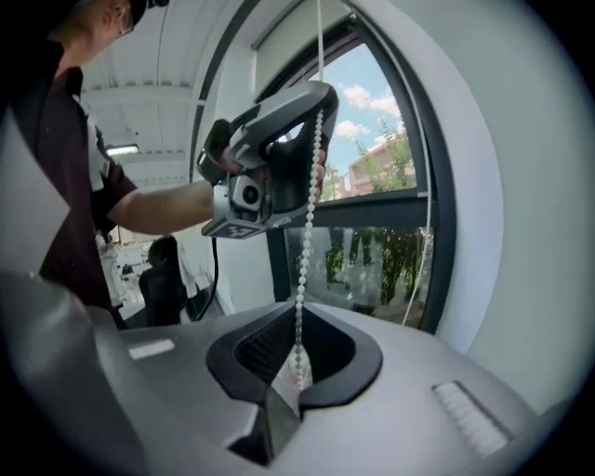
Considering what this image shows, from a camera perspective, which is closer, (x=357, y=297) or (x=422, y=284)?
(x=422, y=284)

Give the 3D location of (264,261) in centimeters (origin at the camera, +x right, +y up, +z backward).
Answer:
(-20.8, -14.4, -75.4)

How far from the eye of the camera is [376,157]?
43.4 centimetres

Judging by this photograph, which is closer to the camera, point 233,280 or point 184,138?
point 233,280

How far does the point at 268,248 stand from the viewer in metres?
0.768

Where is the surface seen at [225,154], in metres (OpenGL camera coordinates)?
(-0.080, 0.085, -0.125)

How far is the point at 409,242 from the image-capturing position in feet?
1.295

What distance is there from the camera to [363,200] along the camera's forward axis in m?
0.376

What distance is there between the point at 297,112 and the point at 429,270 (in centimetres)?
52.8

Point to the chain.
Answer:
(303,279)

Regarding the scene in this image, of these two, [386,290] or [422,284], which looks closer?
[422,284]

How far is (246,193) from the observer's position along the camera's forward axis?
127 millimetres

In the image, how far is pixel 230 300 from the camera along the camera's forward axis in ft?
2.116

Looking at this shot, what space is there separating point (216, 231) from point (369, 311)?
0.635 meters

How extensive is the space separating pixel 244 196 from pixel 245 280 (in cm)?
65.8

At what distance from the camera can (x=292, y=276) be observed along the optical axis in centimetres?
85.7

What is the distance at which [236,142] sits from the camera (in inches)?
4.25

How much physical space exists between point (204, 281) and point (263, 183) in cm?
70.6
